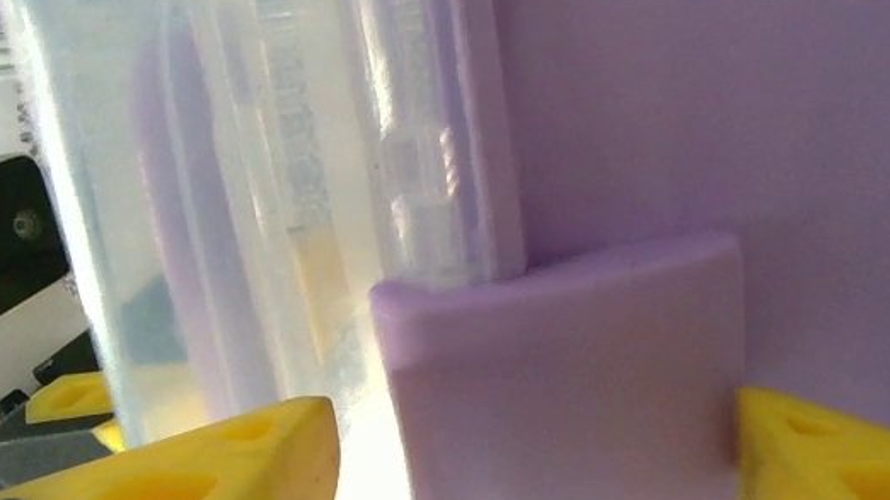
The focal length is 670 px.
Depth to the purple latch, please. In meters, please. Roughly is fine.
0.08 metres.
